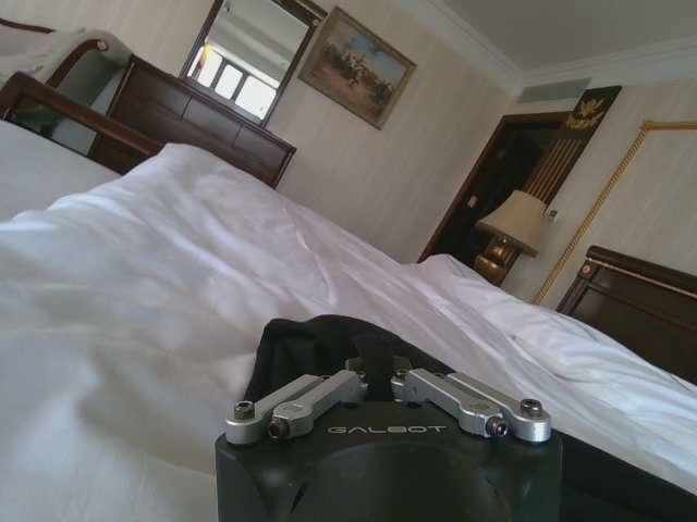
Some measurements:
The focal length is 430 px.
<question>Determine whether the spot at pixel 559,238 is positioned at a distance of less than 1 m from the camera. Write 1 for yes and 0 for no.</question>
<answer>0</answer>
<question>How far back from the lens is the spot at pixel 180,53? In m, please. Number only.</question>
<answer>3.1</answer>
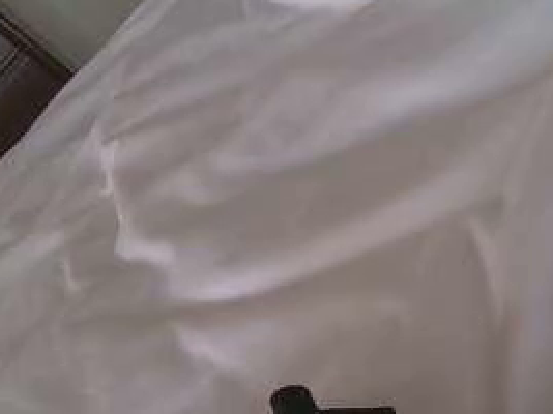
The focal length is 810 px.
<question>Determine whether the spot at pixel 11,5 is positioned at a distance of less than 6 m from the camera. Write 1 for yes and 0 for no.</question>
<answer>1</answer>
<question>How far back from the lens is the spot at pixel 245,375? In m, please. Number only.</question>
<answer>0.4</answer>
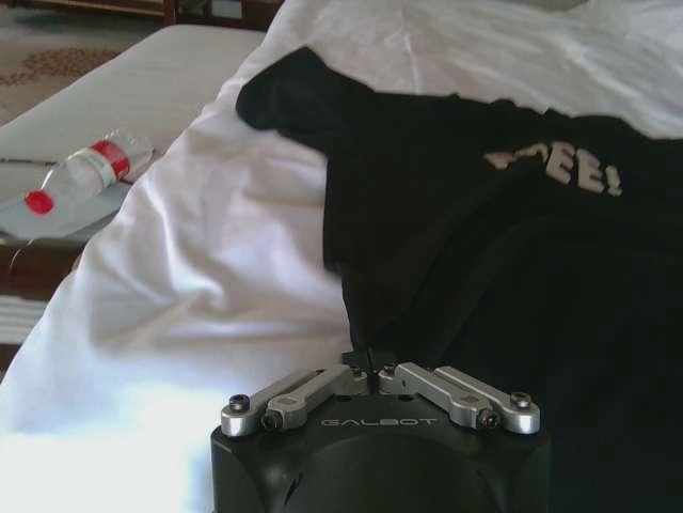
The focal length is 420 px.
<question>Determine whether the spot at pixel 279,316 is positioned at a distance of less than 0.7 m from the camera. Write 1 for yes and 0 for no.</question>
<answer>1</answer>
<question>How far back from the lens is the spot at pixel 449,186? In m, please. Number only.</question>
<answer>0.4</answer>
